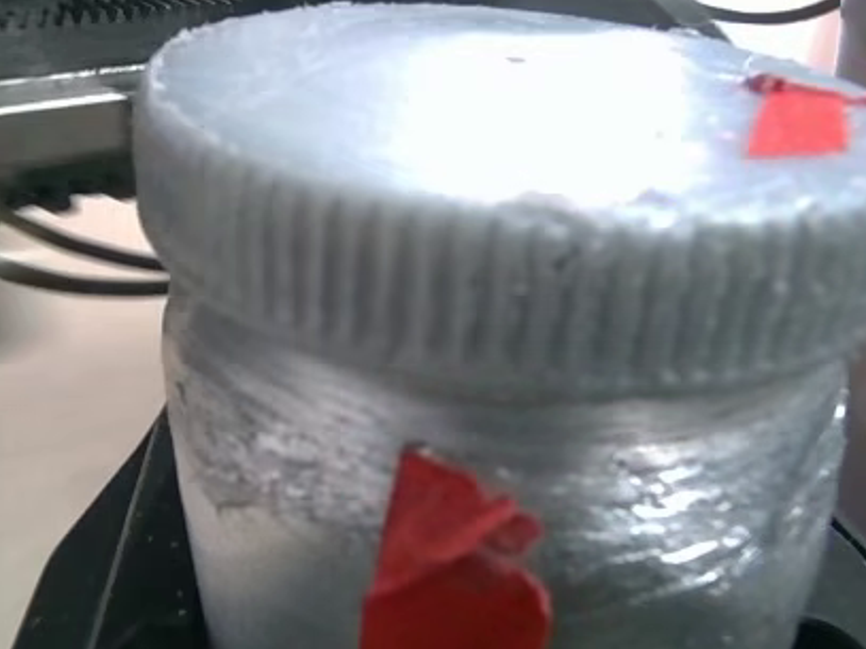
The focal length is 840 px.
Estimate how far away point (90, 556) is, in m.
0.07
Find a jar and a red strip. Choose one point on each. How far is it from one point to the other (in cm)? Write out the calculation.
Jar: at (490, 239), depth ≈ 4.9 cm
Red strip: at (456, 616), depth ≈ 5.5 cm
Difference across the image ≈ 2.4 cm
Depth difference = 5.5 - 4.9 = 0.6 cm
Total distance = √(difference across the image² + depth difference²) = √(2.4² + 0.6²) = 2.5 cm
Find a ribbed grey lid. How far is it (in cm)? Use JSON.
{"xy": [437, 224], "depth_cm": 5.0}
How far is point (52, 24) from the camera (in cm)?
9.7
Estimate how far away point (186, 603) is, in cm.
6.2
